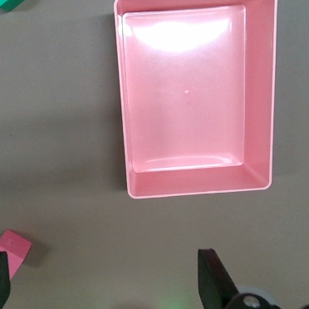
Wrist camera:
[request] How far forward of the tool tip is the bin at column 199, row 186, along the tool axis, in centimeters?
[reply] 39.1 cm
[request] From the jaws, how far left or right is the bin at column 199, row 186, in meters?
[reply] Right 0.145 m
